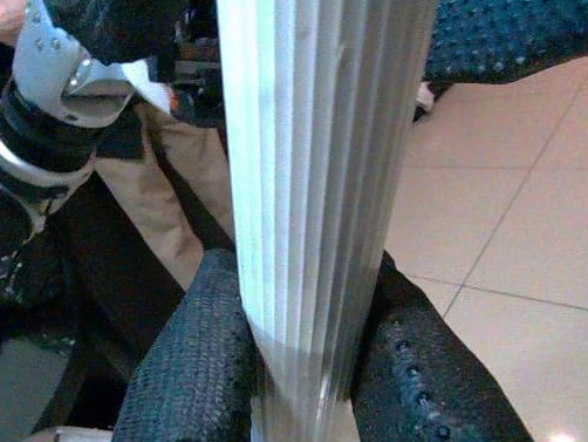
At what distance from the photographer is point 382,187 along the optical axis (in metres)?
0.06

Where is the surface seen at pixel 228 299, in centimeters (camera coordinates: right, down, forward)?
(-1.0, 1.2, 7.4)

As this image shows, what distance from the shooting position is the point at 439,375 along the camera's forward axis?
0.06m

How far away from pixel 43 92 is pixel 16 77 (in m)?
0.02

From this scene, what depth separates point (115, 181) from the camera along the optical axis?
0.98 metres

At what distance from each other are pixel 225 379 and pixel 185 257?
106.0cm

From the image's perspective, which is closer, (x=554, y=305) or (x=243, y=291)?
(x=243, y=291)

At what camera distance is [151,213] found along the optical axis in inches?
40.26

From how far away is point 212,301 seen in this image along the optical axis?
0.07 meters

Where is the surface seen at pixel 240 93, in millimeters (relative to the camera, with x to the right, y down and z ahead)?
(-6, -15, 56)

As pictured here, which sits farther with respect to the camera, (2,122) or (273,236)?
(2,122)

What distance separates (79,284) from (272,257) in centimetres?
105.4

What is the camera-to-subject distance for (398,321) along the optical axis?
73 mm

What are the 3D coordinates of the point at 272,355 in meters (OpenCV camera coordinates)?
(-0.003, 0.021, 0.073)

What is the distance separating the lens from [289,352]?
0.07m

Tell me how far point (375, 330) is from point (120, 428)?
4.0cm

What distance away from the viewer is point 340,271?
0.203ft

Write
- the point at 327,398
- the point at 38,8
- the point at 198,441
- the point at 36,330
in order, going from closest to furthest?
the point at 198,441, the point at 327,398, the point at 38,8, the point at 36,330

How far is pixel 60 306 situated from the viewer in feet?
3.01

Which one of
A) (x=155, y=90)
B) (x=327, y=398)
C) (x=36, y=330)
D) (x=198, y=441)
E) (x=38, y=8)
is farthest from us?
(x=36, y=330)

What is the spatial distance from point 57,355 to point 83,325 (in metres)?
0.08

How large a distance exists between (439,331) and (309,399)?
0.03 metres

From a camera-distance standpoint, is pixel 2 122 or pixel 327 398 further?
pixel 2 122
